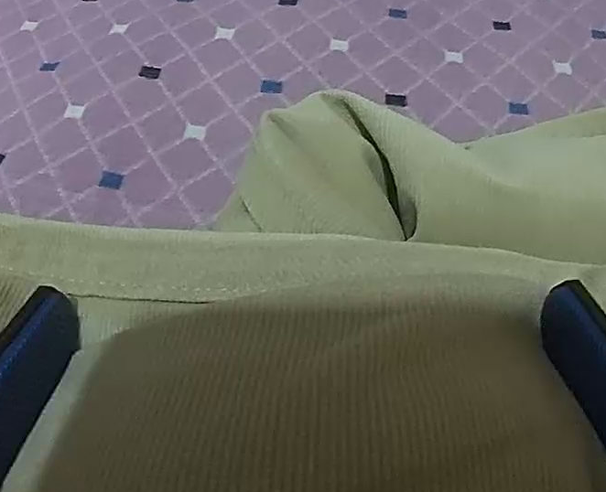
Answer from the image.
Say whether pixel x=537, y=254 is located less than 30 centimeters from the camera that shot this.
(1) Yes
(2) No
1
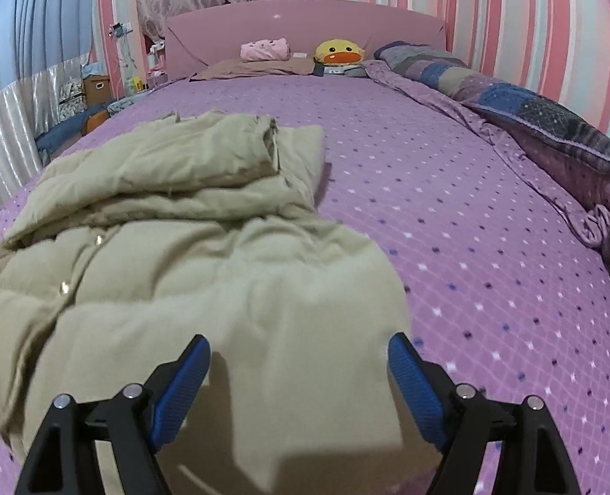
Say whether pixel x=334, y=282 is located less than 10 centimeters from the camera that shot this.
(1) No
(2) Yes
1
